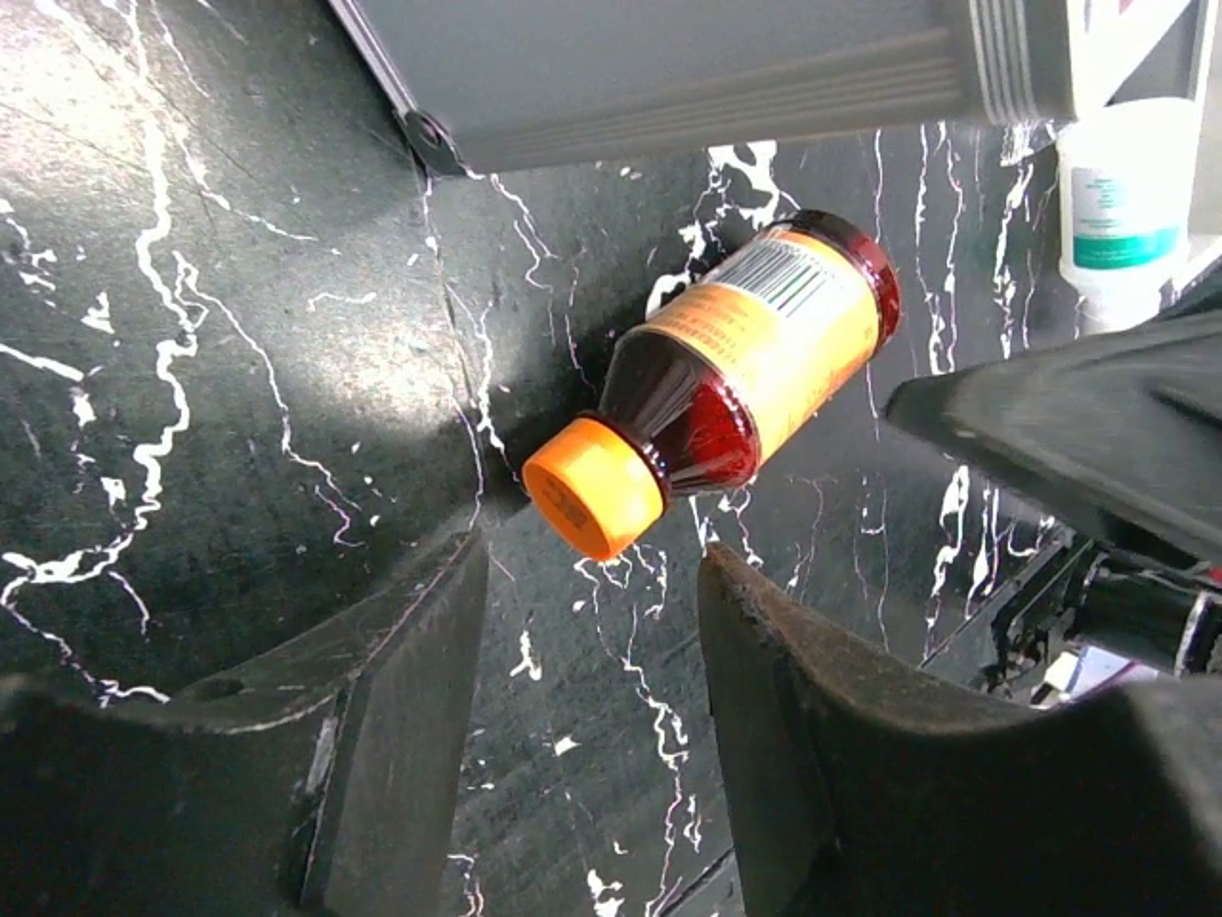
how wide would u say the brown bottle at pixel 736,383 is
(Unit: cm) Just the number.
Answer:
4.1
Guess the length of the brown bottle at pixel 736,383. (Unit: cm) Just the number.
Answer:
10.2
